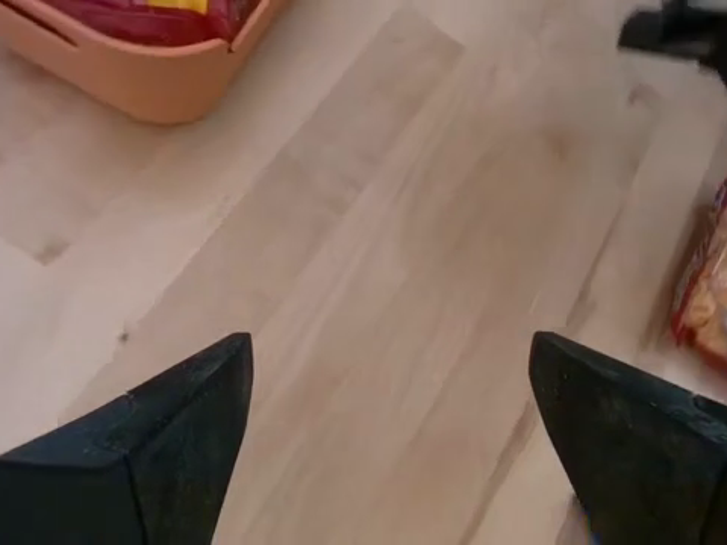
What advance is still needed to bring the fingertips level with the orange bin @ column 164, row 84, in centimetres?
around 11.6 centimetres
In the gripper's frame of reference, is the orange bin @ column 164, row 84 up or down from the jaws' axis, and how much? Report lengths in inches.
2.4 inches up
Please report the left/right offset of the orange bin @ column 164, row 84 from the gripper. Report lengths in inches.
3.4 inches to the left
